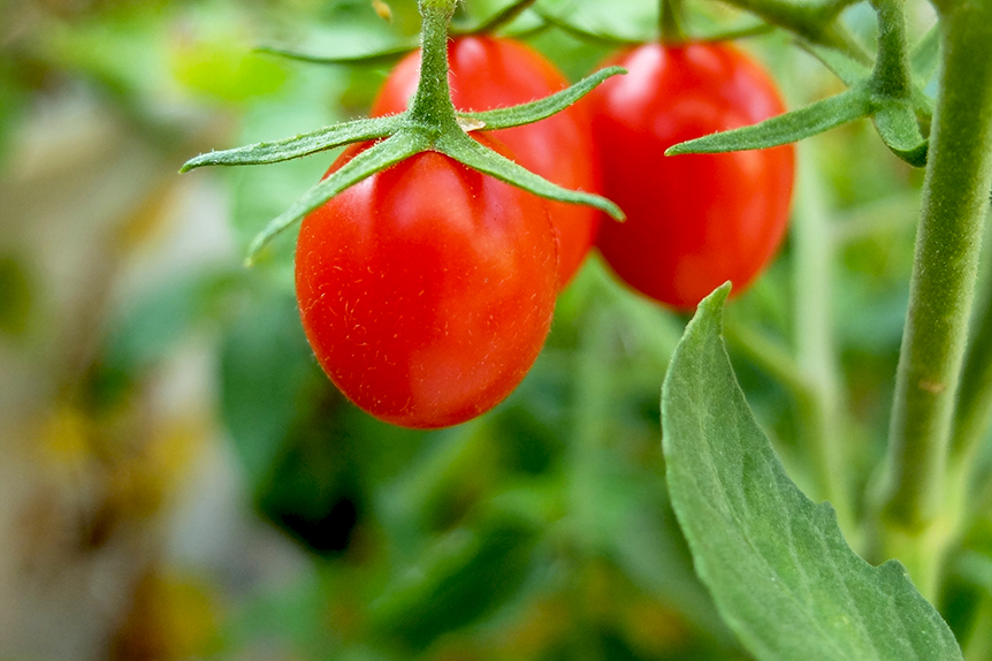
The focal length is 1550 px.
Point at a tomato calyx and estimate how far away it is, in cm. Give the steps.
Location: (418, 133)
Edge pixels: (183, 167), (622, 70)
Size in pixels = √((622 - 183)² + (167 - 70)²) = 450 px
Real size ≈ 4.2 cm
Depth = focal length · real size / size in pixels = 1550 · 4.2 / 450 = 14.5 cm
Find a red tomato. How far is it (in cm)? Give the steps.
Location: (427, 290)
Edge pixels: (381, 417), (471, 171)
Size in pixels = √((471 - 381)² + (417 - 171)²) = 262 px
Real size ≈ 2.5 cm
Depth = focal length · real size / size in pixels = 1550 · 2.5 / 262 = 14.8 cm
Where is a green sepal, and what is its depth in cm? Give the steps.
Location: (299, 143)
Edge pixels: (180, 171), (398, 122)
Size in pixels = √((398 - 180)² + (171 - 122)²) = 223 px
Real size ≈ 2.1 cm
Depth = focal length · real size / size in pixels = 1550 · 2.1 / 223 = 14.6 cm
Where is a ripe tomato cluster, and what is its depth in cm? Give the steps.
Location: (506, 250)
Edge pixels: (310, 336), (779, 98)
Size in pixels = √((779 - 310)² + (336 - 98)²) = 526 px
Real size ≈ 5.2 cm
Depth = focal length · real size / size in pixels = 1550 · 5.2 / 526 = 15.3 cm
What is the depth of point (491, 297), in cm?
14.8
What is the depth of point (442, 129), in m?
0.146
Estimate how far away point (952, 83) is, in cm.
14.2
